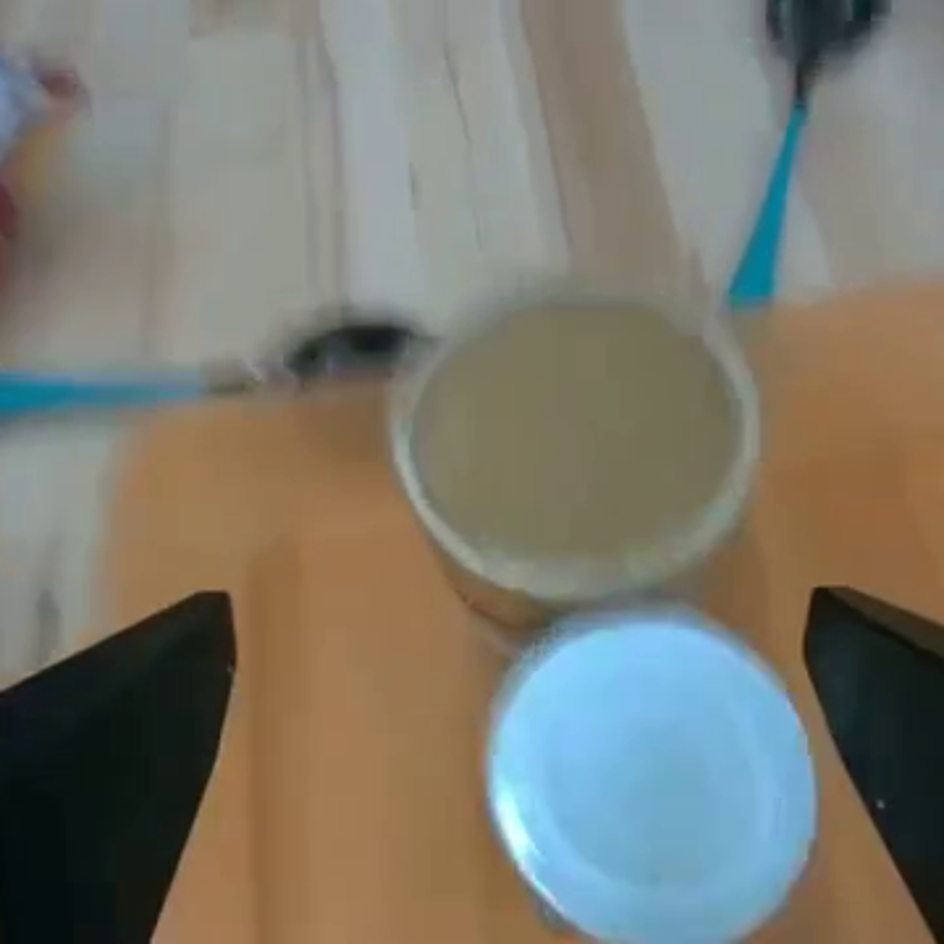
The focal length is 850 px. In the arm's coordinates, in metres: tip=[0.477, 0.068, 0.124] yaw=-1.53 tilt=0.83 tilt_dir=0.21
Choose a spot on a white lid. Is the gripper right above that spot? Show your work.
White lid: at (646, 772)
Spot straight below the gripper: (547, 662)
Error right in the picture ≈ 0.012 m
Error up in the picture ≈ -0.016 m
Picture right, in the arm's axes = (cos(yaw), sin(yaw)) = (cos(-1.53), sin(-1.53)) = (0.041, -0.999)
Picture up, in the arm's axes = (-sin(yaw), cos(yaw)) = (0.999, 0.041)
Move = error right × picture right + error up × picture up = 0.012 × (0.041, -0.999) + (-0.016) × (0.999, 0.041) = (-0.015, -0.013) m
Target = tip + move = (0.477, 0.068) + (-0.015, -0.013) = (0.462, 0.055) m
Length of the move = √((-0.015)² + (-0.013)²) = 0.01985 m
Lined up (within 0.02 m)? 0.01985 < 0.02, so yes
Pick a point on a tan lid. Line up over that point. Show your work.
Tan lid: at (580, 460)
Spot straight below the gripper: (547, 662)
Error right in the picture ≈ 0.007 m
Error up in the picture ≈ 0.032 m
Picture right, in the arm's axes = (cos(yaw), sin(yaw)) = (cos(-1.53), sin(-1.53)) = (0.041, -0.999)
Picture up, in the arm's axes = (-sin(yaw), cos(yaw)) = (0.999, 0.041)
Move = error right × picture right + error up × picture up = 0.007 × (0.041, -0.999) + 0.032 × (0.999, 0.041) = (0.032, -0.006) m
Target = tip + move = (0.477, 0.068) + (0.032, -0.006) = (0.509, 0.062) m
Length of the move = √(0.032² + (-0.006)²) = 0.033 m
Lined up to begin with (within 0.02 m)? 0.033 ≥ 0.02, so no
